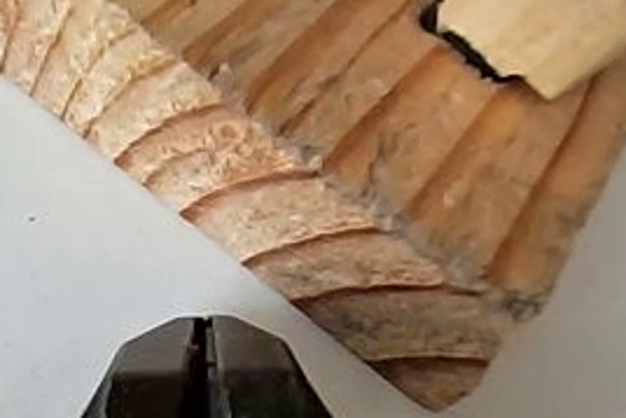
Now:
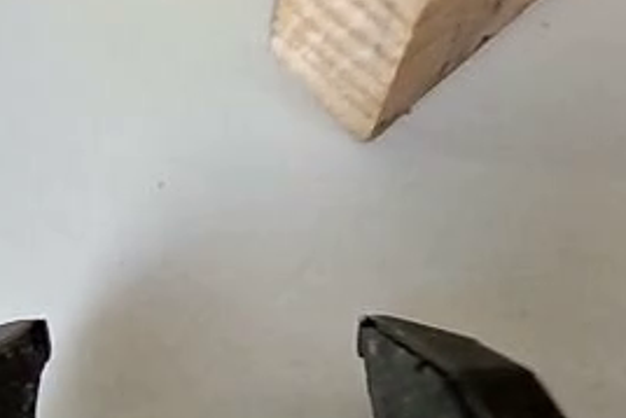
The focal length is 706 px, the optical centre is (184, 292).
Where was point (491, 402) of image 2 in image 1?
on the gripper
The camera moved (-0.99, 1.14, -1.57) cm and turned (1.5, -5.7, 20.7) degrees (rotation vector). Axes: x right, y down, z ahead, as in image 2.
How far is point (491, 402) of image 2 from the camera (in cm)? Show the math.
Match in image 1: it moves with the camera, so can't triangulate
Estimated depth ~ 6.8 cm
